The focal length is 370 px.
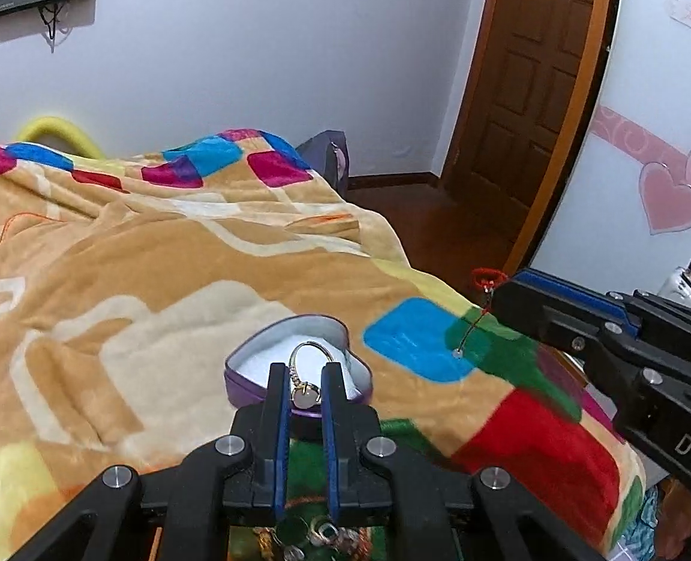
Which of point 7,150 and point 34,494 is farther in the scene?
point 7,150

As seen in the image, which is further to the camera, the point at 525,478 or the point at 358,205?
the point at 358,205

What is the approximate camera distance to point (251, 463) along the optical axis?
74 mm

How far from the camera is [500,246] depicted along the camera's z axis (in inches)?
73.10

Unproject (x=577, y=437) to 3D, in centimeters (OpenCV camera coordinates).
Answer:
(21.0, 13.6, 25.8)

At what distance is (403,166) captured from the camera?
2117 millimetres

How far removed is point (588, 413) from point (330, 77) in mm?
1599

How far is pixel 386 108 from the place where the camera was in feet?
5.807

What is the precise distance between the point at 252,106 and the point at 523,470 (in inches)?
59.56

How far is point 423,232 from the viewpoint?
70.37 inches

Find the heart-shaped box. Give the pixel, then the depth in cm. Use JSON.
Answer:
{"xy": [260, 343], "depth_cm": 26.8}

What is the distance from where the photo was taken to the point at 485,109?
180.3 centimetres

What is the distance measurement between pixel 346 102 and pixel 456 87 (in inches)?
30.37

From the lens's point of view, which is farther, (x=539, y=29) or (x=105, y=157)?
(x=539, y=29)

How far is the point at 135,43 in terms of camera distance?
93.3 centimetres

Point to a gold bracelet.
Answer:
(304, 369)

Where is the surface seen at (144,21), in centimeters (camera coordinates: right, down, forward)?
(-66.3, -90.6, 89.9)

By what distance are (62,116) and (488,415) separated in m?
1.455

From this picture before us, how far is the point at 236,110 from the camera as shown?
52.53 inches
